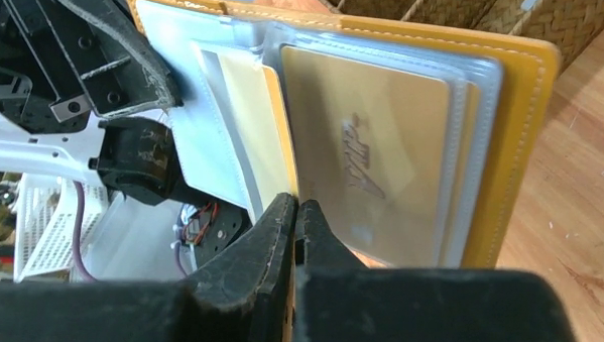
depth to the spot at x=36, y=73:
31.2 centimetres
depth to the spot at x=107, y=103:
22.4 centimetres
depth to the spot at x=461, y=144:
12.1 centimetres
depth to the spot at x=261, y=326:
6.8 centimetres
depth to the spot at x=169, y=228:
65.1 centimetres
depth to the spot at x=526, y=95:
10.5 centimetres
